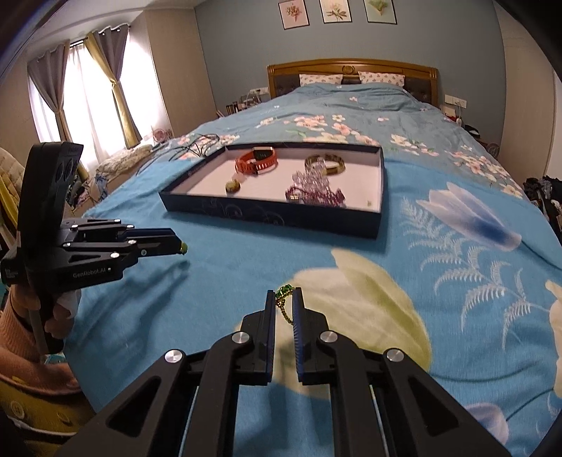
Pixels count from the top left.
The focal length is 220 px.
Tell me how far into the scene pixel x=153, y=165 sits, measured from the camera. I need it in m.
0.513 m
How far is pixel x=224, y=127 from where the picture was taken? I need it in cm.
110.3 cm
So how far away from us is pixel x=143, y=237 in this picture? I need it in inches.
6.3 in
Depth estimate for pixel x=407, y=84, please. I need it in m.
1.312 m
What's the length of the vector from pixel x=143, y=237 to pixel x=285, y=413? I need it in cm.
17.4 cm
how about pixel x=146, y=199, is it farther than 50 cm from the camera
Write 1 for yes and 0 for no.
0
